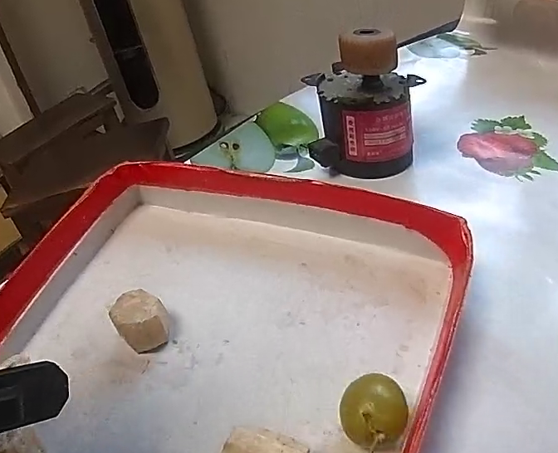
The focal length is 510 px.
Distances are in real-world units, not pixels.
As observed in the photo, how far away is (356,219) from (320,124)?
0.13 meters

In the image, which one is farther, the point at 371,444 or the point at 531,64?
the point at 531,64

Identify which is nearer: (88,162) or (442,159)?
(442,159)

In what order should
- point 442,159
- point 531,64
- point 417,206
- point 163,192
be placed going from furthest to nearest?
point 531,64
point 442,159
point 163,192
point 417,206

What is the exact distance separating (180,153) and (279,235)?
179.9cm

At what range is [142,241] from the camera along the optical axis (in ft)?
0.94

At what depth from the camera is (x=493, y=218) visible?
273 millimetres

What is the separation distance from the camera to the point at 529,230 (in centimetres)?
26.2

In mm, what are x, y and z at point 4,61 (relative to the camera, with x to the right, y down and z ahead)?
(-986, -678, 1662)

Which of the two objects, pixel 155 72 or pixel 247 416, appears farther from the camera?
pixel 155 72

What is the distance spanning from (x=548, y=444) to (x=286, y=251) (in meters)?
0.15

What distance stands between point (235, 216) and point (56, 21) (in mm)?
1996

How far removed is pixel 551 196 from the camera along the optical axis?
28.3 cm

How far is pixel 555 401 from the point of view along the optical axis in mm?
178

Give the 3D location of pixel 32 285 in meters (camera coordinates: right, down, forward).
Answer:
(-0.129, 0.027, 0.246)

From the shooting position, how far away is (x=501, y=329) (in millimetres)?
212

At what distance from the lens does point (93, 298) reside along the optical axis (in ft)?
0.84

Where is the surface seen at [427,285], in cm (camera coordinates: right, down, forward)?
(7.0, 2.6, 23.5)

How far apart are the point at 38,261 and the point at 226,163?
0.14 metres

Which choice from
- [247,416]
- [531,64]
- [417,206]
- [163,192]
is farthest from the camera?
[531,64]

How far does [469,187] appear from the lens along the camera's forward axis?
0.30m

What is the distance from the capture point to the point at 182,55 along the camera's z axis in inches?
74.28

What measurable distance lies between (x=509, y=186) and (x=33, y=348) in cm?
28.9
